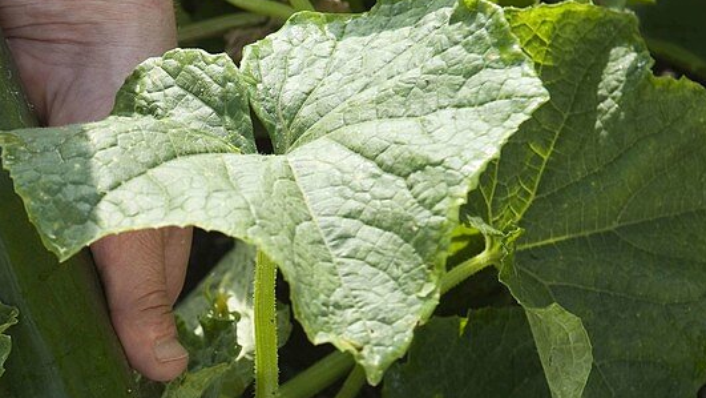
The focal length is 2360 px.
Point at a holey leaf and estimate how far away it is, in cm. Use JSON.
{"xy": [325, 165], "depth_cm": 68.1}
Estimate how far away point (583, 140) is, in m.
0.77
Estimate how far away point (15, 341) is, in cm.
76.6
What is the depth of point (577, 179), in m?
0.77
